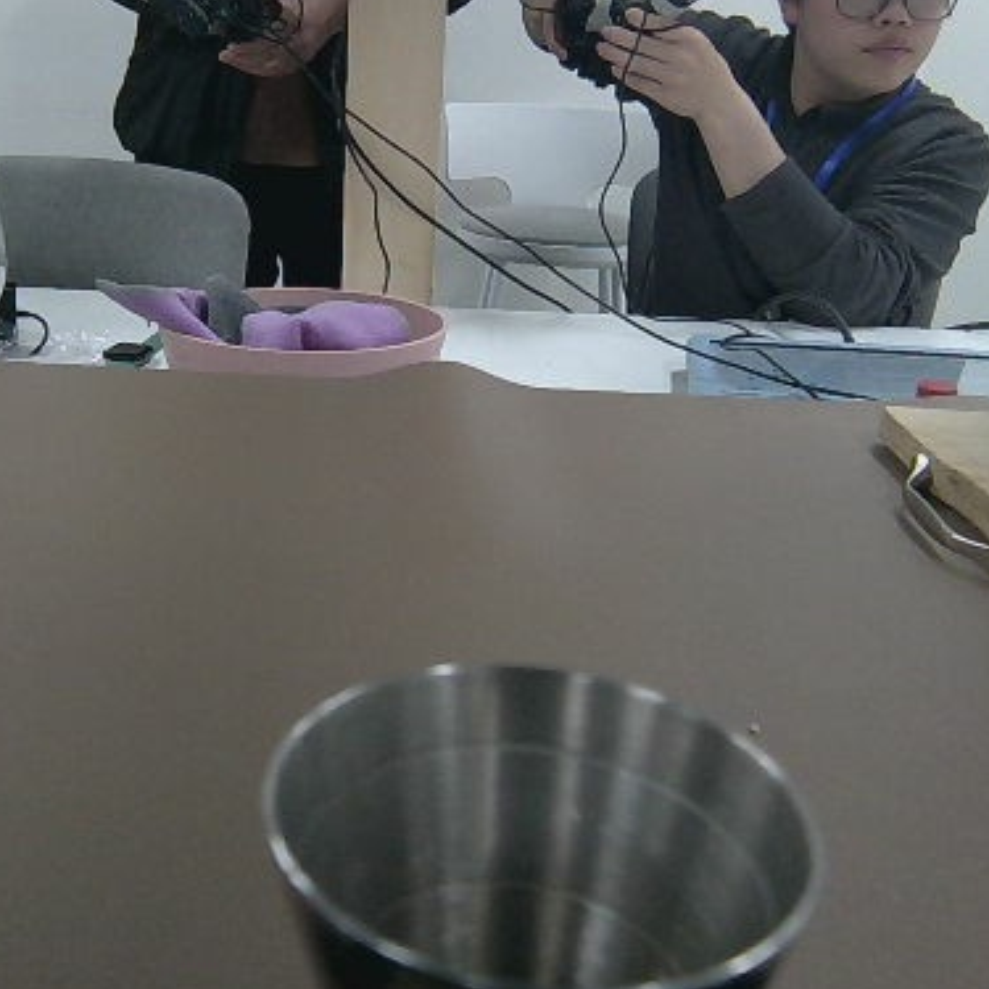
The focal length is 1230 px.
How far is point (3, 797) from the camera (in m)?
0.296
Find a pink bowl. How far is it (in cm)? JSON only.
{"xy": [185, 349], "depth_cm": 76.8}
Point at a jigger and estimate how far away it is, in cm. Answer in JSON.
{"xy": [526, 855], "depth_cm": 12.7}
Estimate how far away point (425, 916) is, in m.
0.127
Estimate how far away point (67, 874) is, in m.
0.270
